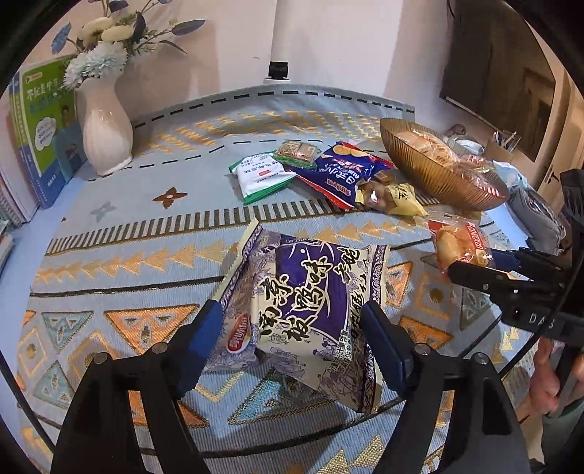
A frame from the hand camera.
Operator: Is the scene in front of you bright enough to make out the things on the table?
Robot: Yes, the scene is well lit and the things on the table are easy to make out.
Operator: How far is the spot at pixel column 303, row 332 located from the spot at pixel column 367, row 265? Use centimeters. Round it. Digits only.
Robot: 6
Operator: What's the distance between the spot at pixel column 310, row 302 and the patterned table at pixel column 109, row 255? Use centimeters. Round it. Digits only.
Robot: 20
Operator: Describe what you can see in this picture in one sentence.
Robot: A crumpled shiny packet lies on a patterned tabletop in front of black gripper fingers, with several small packets, a tipped bowl and a white vase of flowers further back.
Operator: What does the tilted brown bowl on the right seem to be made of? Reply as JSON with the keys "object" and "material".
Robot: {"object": "tilted brown bowl", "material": "wood"}
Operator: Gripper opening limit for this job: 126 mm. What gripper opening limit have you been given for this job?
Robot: The gripper opening limit is 126 mm.
